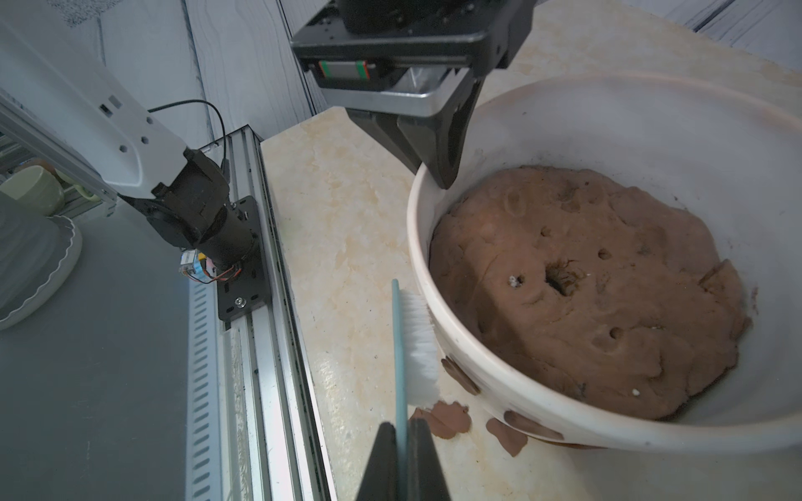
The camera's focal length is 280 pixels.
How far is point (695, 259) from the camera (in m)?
0.166
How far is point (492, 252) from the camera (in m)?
0.189
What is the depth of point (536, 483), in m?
0.225
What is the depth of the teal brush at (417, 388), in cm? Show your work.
True size ~ 1.6 cm
Edges: (395, 389), (438, 388)
Apparent size = sqrt((438 - 395)**2 + (389 - 388)**2) = 43 px
Depth = focal length * true size / apparent size = 280 * 1.6 / 43 = 10.4 cm
